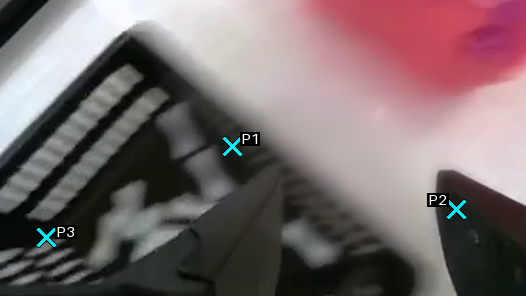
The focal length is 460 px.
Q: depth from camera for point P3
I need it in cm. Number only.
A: 21.9
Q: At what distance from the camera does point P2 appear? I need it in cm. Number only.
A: 8.9
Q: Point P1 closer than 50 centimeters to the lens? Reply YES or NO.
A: YES.
